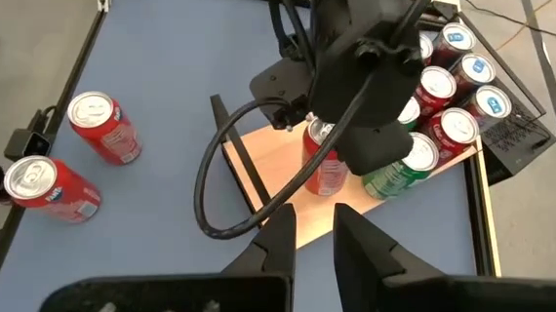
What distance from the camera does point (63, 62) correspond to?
61.29 inches

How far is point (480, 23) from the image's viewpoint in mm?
2120

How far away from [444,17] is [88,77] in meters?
0.764

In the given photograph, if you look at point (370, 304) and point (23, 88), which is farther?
point (23, 88)

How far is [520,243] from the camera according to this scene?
1499mm

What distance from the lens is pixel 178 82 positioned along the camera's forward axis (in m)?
0.590

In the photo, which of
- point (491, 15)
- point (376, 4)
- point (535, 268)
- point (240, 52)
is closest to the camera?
point (376, 4)

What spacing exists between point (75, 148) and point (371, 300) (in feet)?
1.880

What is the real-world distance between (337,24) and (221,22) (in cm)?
53.2

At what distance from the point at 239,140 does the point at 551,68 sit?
2567 millimetres

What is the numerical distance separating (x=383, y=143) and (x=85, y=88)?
21.01 inches

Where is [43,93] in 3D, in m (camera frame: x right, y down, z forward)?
(-1.086, -0.291, 1.483)

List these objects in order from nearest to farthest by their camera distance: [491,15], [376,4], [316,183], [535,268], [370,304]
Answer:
1. [370,304]
2. [376,4]
3. [316,183]
4. [535,268]
5. [491,15]

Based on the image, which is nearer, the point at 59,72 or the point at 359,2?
the point at 359,2

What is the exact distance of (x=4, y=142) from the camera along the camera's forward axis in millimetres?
1366

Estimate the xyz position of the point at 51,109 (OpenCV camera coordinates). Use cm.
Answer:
(-37.9, -7.7, 53.4)

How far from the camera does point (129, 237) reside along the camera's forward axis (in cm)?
47.3

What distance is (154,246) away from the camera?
18.59 inches

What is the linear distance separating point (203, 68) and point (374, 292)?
60.0 centimetres

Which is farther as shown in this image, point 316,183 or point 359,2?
point 316,183

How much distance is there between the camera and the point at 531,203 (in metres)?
1.603

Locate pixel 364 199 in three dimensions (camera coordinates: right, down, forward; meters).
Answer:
(0.136, 0.068, 0.490)

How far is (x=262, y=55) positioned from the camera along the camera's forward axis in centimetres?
63.8
